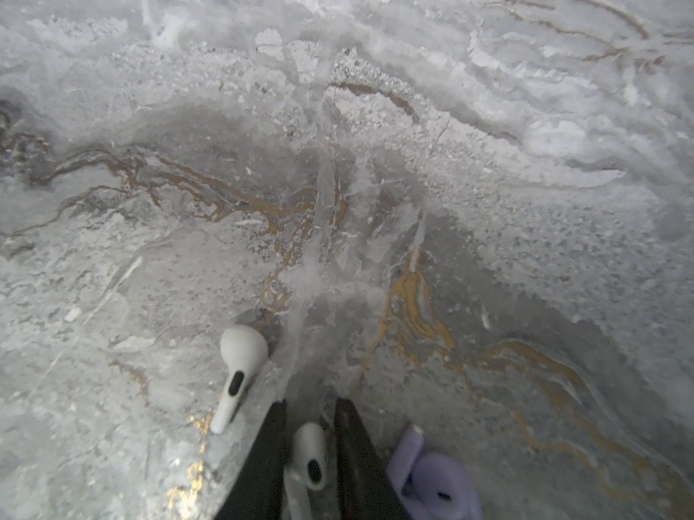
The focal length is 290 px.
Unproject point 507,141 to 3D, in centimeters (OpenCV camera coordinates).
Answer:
(6.3, -4.5, 12.3)

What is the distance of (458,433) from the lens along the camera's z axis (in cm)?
10.3

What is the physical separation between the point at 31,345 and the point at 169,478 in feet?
0.224

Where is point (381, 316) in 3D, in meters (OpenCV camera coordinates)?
(0.011, 0.019, 0.107)

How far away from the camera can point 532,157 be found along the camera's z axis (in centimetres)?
12.3

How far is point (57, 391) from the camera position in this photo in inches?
3.61

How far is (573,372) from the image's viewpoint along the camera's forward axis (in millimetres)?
111

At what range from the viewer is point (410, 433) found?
10.0 cm

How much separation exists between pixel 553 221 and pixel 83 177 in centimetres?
18.4

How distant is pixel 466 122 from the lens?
123mm

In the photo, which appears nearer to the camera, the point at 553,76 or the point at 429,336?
the point at 429,336

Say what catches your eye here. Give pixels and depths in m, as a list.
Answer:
- white stemmed plastic earbud (309, 459): 0.089 m

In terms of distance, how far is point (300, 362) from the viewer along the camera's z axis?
0.102m

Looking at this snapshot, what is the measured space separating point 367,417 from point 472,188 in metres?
0.088

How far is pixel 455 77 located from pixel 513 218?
0.196 ft

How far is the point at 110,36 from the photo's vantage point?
0.116 m

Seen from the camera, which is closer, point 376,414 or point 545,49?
point 376,414
